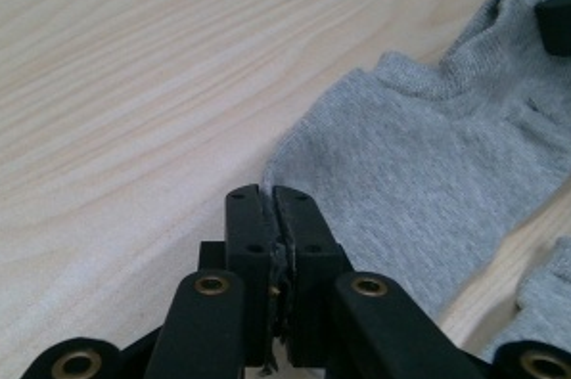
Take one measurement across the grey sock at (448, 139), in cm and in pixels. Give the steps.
Physical size ≈ 7.5 cm
Opposite edges: (376, 70), (528, 214)
Size in the image = √((528 - 376)² + (214 - 70)²) = 209 px
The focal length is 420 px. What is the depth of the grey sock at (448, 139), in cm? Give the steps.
Depth = focal length × physical size / size in the image = 420 × 7.5 / 209 = 15.1 cm
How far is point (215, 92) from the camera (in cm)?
17.9
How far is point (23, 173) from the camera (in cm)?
15.4
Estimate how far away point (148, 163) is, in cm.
15.8
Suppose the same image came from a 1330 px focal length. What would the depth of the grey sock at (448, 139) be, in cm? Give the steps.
Depth = focal length × physical size / size in the image = 1330 × 7.5 / 209 = 47.7 cm
